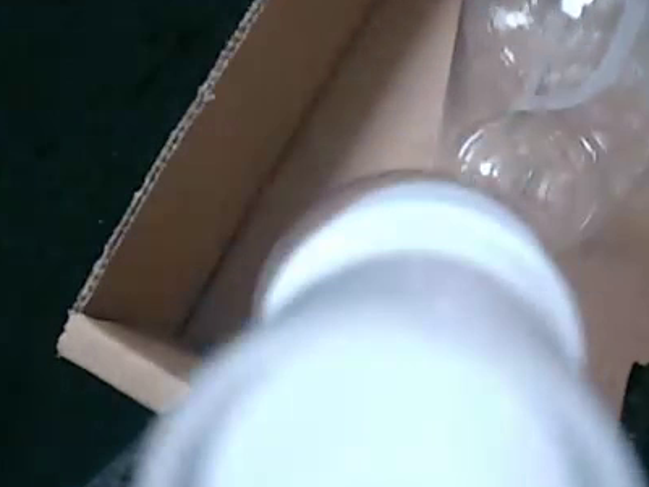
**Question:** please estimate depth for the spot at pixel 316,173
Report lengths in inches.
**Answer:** Approx. 7.4 inches

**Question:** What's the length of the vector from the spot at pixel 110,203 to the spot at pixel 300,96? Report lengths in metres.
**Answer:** Approx. 0.055 metres

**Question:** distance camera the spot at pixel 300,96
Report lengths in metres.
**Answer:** Approx. 0.182 metres

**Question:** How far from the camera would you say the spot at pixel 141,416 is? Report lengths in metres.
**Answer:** Approx. 0.177 metres

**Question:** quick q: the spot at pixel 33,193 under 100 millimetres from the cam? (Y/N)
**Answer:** N

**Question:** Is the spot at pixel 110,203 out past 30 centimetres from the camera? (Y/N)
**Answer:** N

